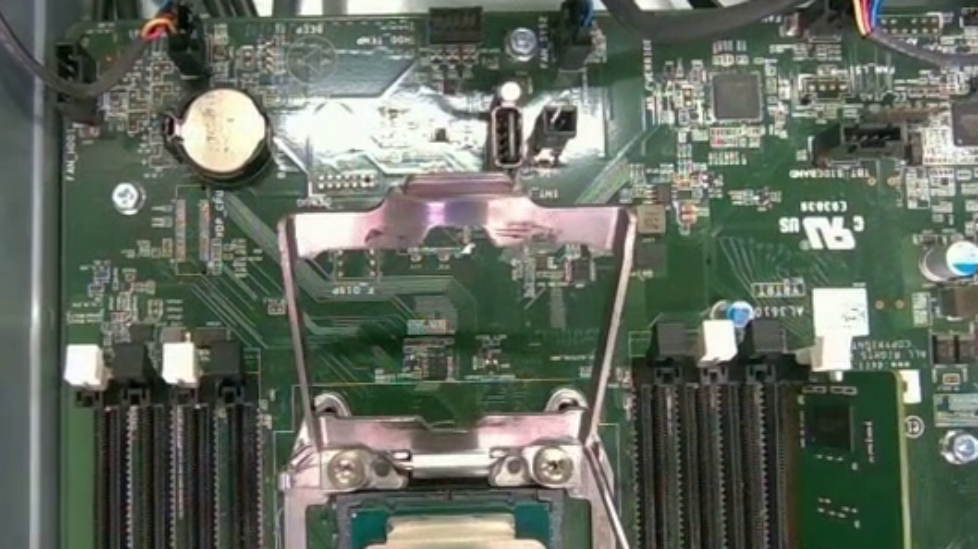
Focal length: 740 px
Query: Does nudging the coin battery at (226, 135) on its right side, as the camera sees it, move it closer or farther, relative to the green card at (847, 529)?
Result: Farther.
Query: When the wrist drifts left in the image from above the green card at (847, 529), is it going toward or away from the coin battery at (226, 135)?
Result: Toward.
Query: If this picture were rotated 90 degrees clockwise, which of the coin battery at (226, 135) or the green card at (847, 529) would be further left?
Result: The green card.
